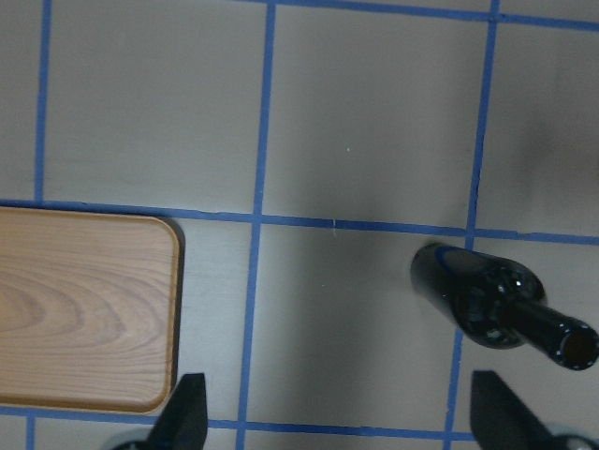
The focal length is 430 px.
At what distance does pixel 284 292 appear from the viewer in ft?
1.616

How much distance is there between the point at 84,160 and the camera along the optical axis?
0.478 m

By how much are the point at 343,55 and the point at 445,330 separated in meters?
0.331

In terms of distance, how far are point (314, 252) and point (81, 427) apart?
1.100 feet

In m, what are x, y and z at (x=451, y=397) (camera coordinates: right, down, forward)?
(0.173, 0.203, 0.505)

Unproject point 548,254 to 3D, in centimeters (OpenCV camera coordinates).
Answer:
(28.2, 3.5, 49.6)

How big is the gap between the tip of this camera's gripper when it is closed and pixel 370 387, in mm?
372

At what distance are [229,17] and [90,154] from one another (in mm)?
214

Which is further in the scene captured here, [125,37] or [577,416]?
[577,416]

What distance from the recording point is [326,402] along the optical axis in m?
0.503

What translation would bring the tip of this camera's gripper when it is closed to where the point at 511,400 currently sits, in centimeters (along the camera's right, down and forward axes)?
(4.8, -0.8, -3.6)

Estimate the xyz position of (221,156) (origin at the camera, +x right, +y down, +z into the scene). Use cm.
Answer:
(-9.1, -7.6, 48.1)

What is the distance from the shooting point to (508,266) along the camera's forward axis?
33.9cm

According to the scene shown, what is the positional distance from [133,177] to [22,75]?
162mm

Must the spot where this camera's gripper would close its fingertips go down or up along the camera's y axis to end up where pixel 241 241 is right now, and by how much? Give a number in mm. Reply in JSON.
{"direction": "up", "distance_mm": 39}

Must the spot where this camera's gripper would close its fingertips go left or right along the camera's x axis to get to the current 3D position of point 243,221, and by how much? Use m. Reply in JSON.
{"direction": "left", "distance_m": 0.079}

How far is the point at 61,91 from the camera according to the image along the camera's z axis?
472 mm

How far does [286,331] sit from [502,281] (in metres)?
0.252

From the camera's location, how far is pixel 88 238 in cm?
48.2

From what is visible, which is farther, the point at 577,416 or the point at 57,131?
the point at 577,416

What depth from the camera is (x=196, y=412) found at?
0.442ft

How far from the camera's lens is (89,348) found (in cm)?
49.0

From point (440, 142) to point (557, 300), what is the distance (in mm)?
228

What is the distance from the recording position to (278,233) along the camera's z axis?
488 millimetres
